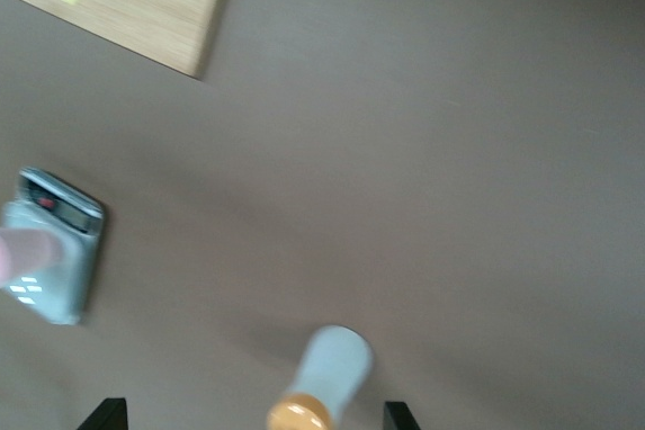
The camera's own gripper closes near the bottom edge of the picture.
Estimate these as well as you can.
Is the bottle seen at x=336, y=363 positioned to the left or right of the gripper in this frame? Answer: Pretty sure it's right.
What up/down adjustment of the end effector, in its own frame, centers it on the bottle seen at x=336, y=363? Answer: Move 9.0 cm down.
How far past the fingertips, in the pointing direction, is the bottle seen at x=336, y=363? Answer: Looks like 28.2 cm.
